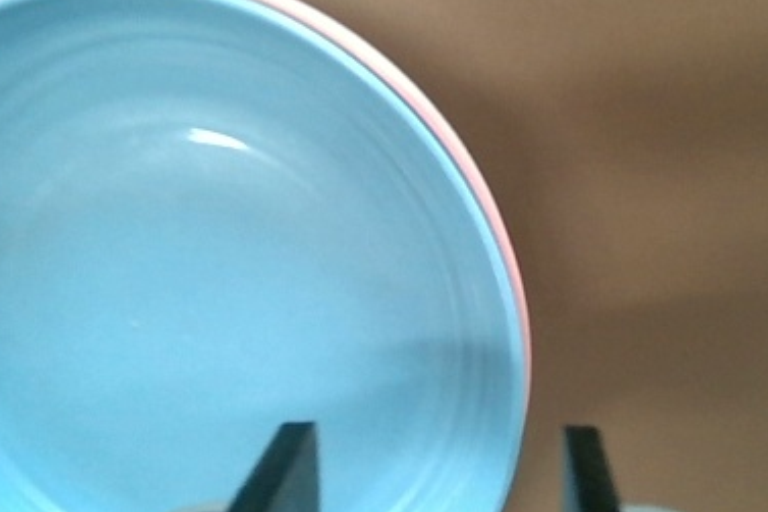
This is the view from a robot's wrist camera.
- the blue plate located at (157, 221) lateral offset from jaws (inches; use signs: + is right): -3.5
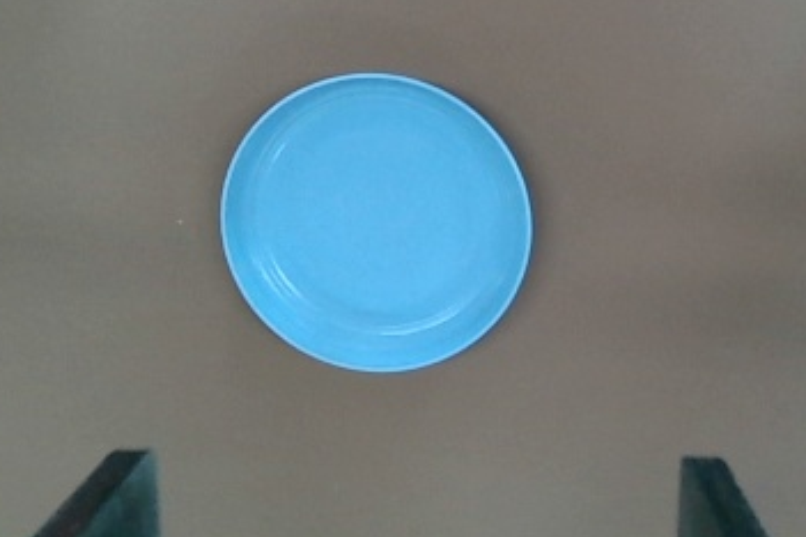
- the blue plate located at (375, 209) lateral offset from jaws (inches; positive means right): -2.3
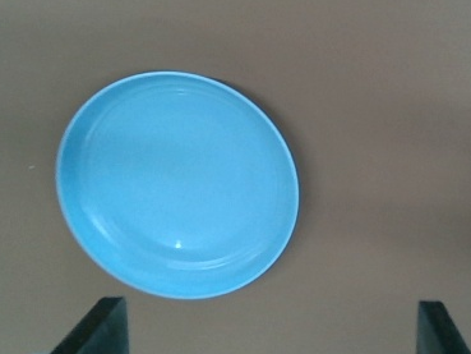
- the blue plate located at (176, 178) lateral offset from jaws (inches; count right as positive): -3.9
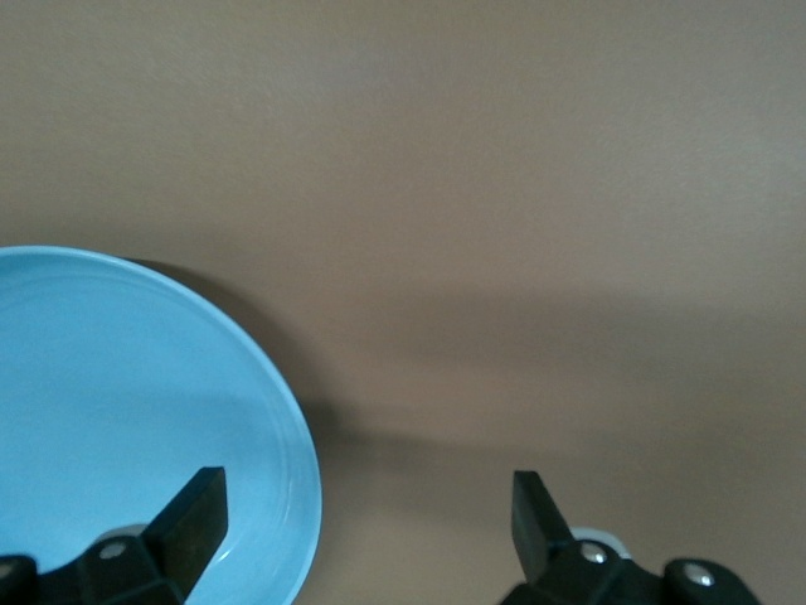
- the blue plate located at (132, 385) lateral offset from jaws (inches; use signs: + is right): -4.2
